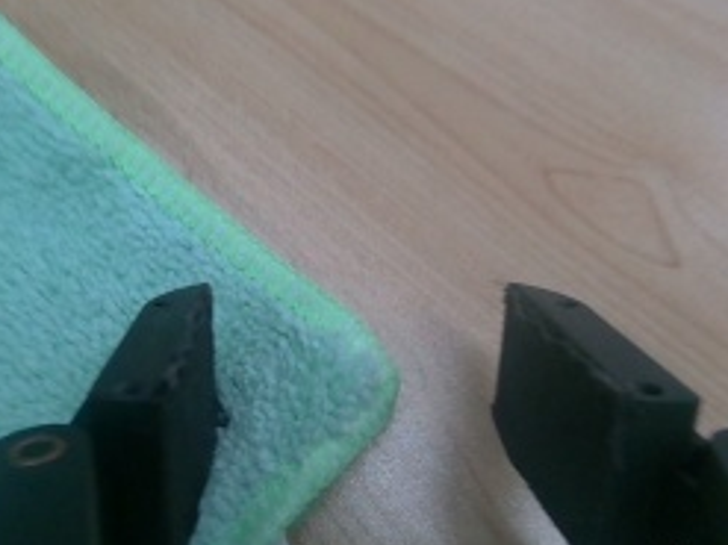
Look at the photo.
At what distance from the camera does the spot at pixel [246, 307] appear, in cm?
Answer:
9.8 cm.
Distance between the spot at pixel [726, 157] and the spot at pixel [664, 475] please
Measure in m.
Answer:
0.095 m.
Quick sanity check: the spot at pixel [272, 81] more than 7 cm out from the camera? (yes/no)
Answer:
Yes.
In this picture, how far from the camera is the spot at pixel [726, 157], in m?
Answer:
0.143 m.
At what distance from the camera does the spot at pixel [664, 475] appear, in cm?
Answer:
7.2 cm.
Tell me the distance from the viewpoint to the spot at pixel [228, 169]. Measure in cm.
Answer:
13.2 cm.
